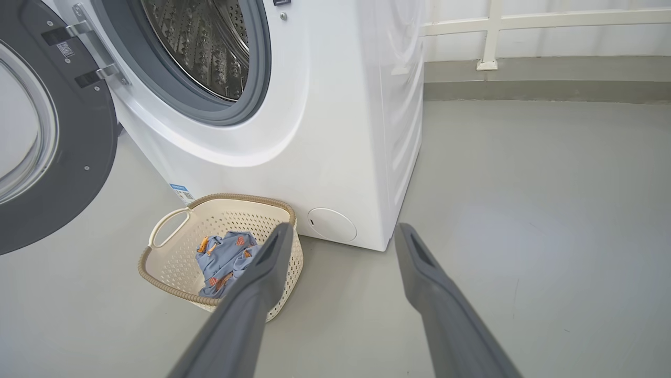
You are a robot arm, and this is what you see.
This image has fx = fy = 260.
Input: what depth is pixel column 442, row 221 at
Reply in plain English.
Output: Close to 21.7 inches.
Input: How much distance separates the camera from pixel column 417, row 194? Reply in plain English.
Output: 24.7 inches, roughly.
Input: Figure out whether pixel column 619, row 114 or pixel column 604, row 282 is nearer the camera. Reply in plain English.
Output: Pixel column 604, row 282.
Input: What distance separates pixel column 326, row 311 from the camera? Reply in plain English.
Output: The camera is 17.9 inches from pixel column 326, row 311.
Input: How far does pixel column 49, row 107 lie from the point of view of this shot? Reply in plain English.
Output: Pixel column 49, row 107 sits about 14.8 inches away.
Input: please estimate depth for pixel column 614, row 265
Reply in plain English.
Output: I'd say 16.2 inches.
